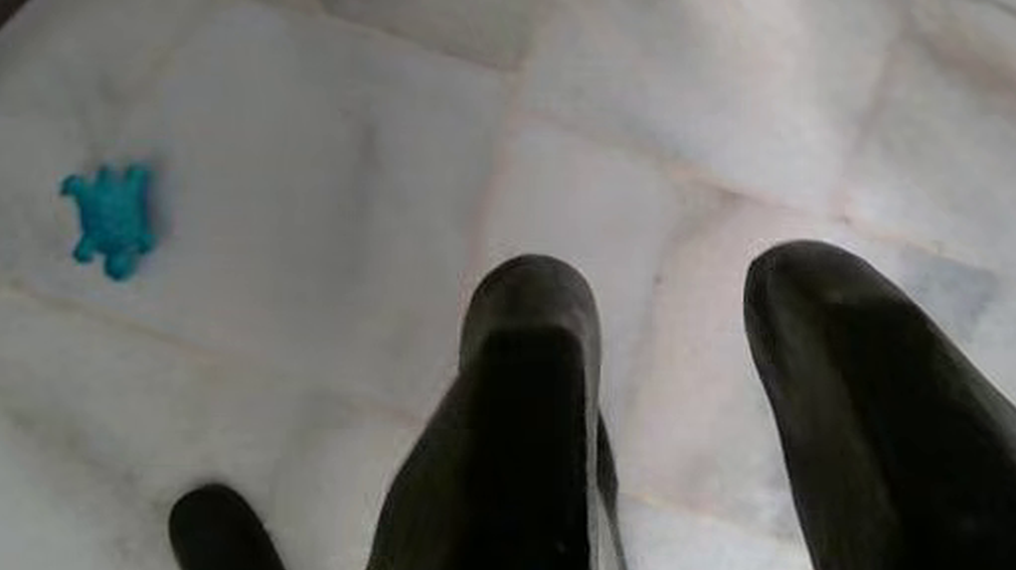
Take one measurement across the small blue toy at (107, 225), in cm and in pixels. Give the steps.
True span: about 8.9 cm
Endpoints: (104, 167), (111, 278)
Span in the image = sqrt((111 - 104)^2 + (278 - 167)^2) = 111 px
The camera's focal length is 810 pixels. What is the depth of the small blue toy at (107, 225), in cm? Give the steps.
Distance from the camera = focal length * true span / span in the image = 810 * 8.9 / 111 = 64.9 cm
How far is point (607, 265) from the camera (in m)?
0.645
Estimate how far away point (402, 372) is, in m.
0.644
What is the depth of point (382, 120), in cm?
65.5
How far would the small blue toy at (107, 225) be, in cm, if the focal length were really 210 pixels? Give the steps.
Distance from the camera = focal length * true span / span in the image = 210 * 8.9 / 111 = 16.8 cm
